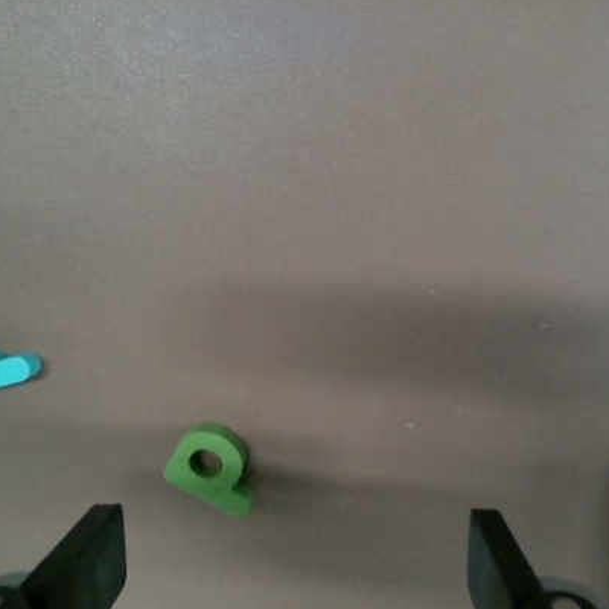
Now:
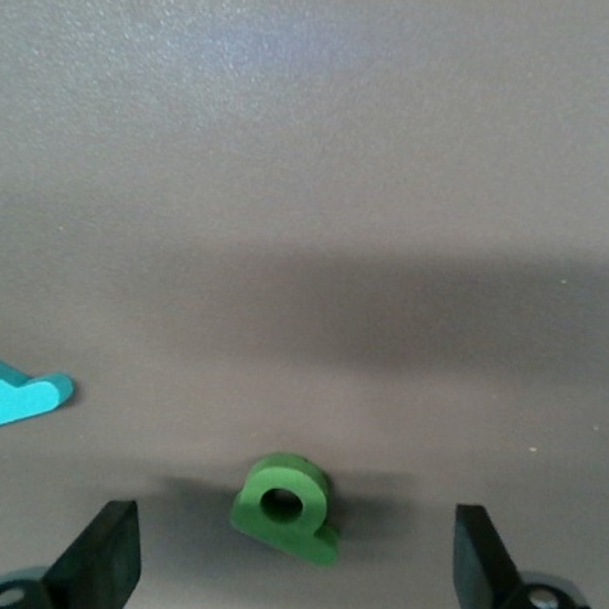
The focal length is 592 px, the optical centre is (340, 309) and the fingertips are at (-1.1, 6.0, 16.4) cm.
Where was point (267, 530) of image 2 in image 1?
[192, 483]
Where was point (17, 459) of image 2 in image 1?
out of view
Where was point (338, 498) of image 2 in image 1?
[254, 460]
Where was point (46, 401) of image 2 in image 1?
[18, 374]
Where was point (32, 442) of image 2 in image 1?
[3, 407]
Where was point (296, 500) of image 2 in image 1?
[218, 460]
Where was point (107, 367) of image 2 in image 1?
[70, 349]
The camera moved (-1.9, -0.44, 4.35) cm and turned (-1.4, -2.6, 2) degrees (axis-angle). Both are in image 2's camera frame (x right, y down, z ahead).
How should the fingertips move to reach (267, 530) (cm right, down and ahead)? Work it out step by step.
In image 1: (192, 483)
Lens distortion: small
With the camera's turn undone = (192, 483) rotated by (1.4, 2.6, -2) degrees = (227, 470)
Disparity in y = 470 - 530 = -60 px
Pixels from centre = 470 - 309 = 161 px
Depth = (focal length * move down - pixels from centre * move ahead) / disparity = (592 * (-0.44) - 161 * 4.35) / (-60) = (-260.48 - 700.35) / (-60) = -960.83 / (-60) = 16.0 cm
Right of the camera = (x - centre x) * depth / focal length = (267 - 340) * 16.0 / 592 = -2.0 cm
Down from the camera = (y - centre y) * depth / focal length = (530 - 309) * 16.0 / 592 = 6.0 cm
Offset = (right, down, depth) - fingertips = (-2.0, 6.0, 16.0) - (-1.1, 6.0, 16.4) = (-0.9, 0.0, -0.4) cm
Is that point where the fingertips would close? yes
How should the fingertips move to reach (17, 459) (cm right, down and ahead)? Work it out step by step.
In image 1: out of view, so can't triangulate
Estimated depth: about 16.5 cm
Right of the camera = (x - centre x) * depth / focal length = (17 - 340) * 16.5 / 592 = -9.0 cm
Down from the camera = (y - centre y) * depth / focal length = (459 - 309) * 16.5 / 592 = 4.2 cm
Offset = (right, down, depth) - fingertips = (-9.0, 4.2, 16.5) - (-1.1, 6.0, 16.4) = (-7.9, -1.8, 0.1) cm
Is that point where the fingertips would close? no
